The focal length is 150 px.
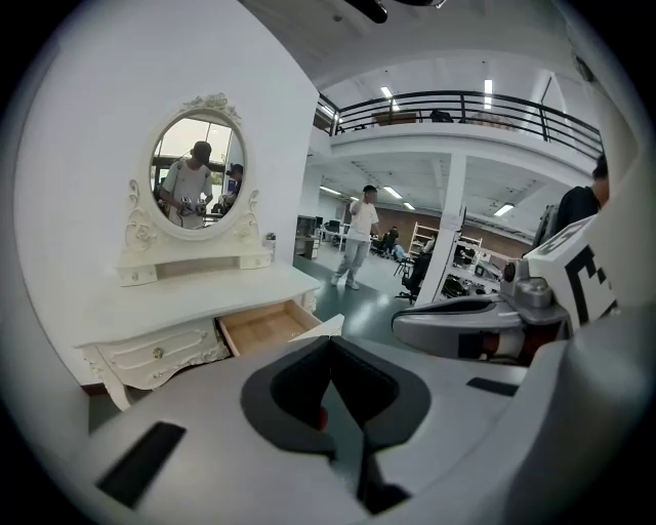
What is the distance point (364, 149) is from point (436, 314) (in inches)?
131.59

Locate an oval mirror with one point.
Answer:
[198,169]

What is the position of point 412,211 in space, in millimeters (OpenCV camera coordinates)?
(3250, -1944, 5338)

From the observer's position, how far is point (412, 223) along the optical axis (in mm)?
5415

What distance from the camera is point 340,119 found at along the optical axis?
289.2 centimetres

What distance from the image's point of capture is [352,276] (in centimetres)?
289.8

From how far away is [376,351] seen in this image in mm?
79

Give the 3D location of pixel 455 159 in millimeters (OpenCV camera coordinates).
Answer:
(1797, -1449, 1563)

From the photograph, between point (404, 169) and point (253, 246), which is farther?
point (404, 169)

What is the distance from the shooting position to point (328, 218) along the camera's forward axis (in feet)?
18.753

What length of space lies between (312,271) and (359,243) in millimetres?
1310

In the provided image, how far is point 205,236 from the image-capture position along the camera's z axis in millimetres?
639

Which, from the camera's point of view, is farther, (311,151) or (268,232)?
(311,151)

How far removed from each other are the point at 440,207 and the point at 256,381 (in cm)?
644.2

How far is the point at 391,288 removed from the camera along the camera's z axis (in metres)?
3.348

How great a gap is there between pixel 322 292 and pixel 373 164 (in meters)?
3.456

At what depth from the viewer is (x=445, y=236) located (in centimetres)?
190.4

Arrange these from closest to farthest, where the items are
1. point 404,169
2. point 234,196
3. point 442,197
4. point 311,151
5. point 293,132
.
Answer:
point 234,196, point 293,132, point 311,151, point 404,169, point 442,197
